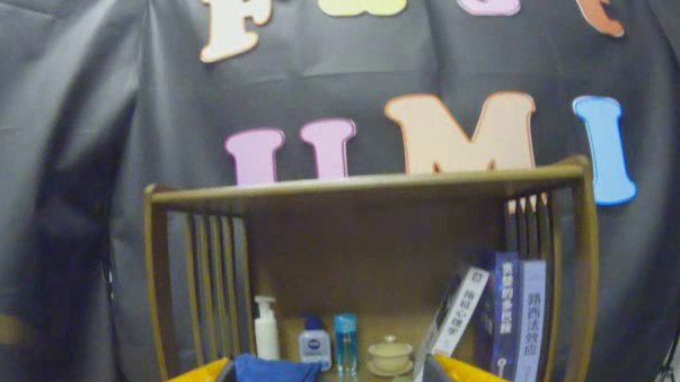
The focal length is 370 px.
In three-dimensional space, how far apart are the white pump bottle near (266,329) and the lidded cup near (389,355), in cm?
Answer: 24
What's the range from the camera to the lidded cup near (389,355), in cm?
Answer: 58
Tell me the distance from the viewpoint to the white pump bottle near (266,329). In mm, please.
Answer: 641
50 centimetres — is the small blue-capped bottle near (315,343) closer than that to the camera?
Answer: no
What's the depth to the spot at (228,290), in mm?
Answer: 644
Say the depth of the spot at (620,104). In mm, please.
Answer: 744
